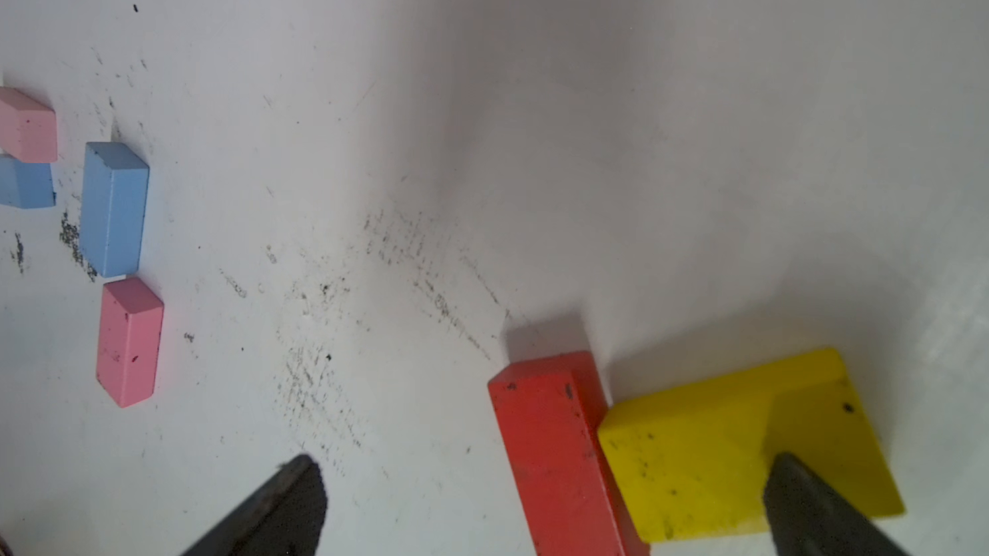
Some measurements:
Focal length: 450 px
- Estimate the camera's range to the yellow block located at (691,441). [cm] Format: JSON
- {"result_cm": 10.8}
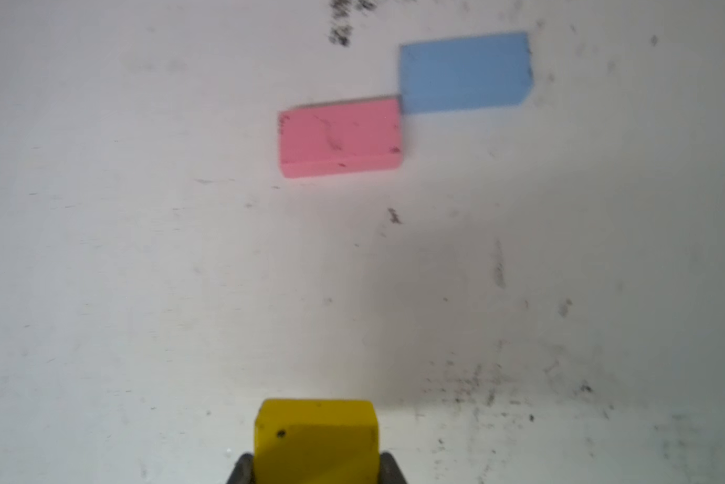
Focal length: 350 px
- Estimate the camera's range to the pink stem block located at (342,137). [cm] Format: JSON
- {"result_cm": 17.4}
